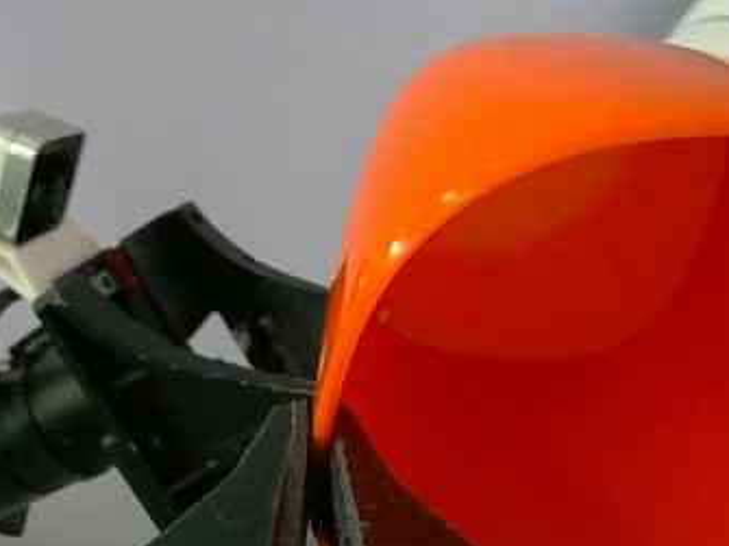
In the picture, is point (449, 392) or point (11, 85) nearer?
point (449, 392)

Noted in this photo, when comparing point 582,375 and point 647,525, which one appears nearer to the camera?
point 647,525

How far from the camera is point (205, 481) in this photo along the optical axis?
11.26 inches

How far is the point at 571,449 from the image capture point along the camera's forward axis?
18.5cm

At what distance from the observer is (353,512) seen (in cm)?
9.3

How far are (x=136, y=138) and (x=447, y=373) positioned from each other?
51.3cm

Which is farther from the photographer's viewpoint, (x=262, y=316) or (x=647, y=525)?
(x=262, y=316)

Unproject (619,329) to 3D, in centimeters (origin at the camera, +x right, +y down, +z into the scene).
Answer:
(5.8, 1.3, 20.0)

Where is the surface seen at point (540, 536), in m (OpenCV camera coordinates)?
(0.035, 0.053, 0.172)

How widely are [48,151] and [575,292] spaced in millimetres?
195

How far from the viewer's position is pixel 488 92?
0.432ft

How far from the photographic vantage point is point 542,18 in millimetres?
685

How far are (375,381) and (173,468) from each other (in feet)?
0.429

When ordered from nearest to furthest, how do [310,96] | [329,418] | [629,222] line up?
[329,418] → [629,222] → [310,96]

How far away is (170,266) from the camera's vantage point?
14.40 inches

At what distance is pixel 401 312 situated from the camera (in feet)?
0.637

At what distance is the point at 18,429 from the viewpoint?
1.051 feet

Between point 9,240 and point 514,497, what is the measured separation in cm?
20.2

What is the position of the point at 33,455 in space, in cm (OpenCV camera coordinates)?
(-12.8, 7.1, 32.3)

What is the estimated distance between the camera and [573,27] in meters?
0.694

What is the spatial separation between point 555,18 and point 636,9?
6.8cm

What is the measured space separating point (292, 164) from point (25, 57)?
0.217 m

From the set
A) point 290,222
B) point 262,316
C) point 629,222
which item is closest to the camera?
point 629,222
